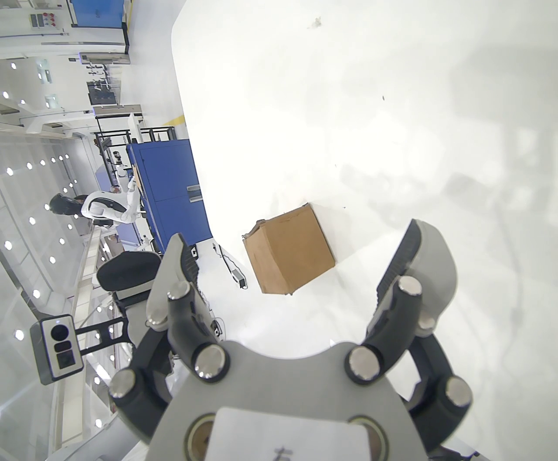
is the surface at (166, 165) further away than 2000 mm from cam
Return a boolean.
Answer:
False
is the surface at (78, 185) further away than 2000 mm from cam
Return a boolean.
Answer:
True
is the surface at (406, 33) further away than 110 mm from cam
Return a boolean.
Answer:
True
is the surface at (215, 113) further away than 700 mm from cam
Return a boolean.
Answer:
False
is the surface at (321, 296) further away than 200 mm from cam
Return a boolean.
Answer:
True
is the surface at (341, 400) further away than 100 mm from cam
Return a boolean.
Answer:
False
